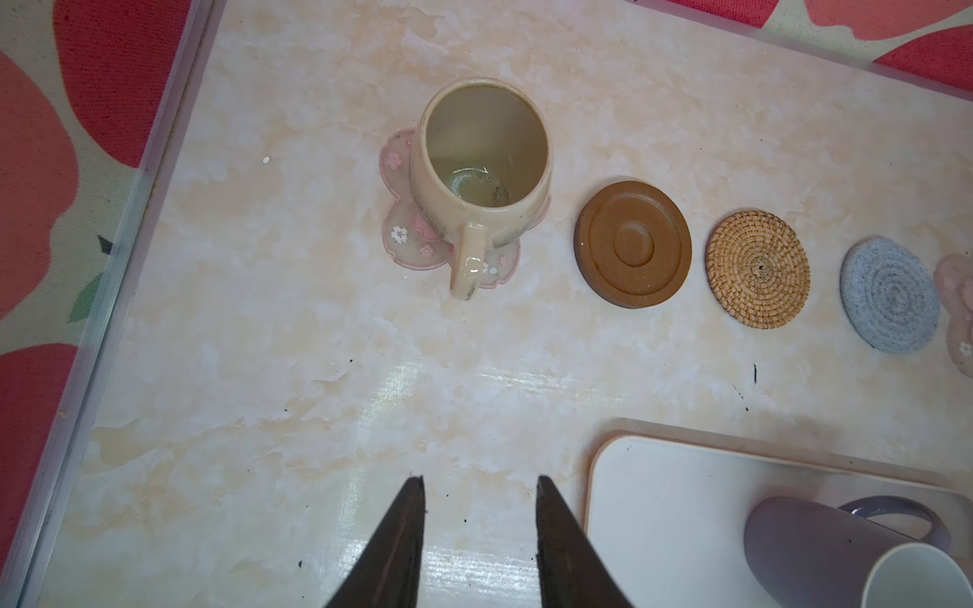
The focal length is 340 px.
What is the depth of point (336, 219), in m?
0.288
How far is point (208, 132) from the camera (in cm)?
28.5
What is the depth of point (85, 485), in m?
0.240
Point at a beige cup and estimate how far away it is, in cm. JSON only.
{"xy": [481, 146], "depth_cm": 27.1}
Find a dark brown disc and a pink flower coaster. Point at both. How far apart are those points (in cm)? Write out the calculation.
Dark brown disc: pixel (633, 243), depth ≈ 31.3 cm
Pink flower coaster: pixel (417, 248), depth ≈ 29.2 cm
Offset in the image plane ≈ 19.5 cm
Depth offset = 31.3 - 29.2 = 2.1 cm
Straight-line distance = √(offset in the image plane² + depth offset²) = √(19.5² + 2.1²) = 19.6 cm
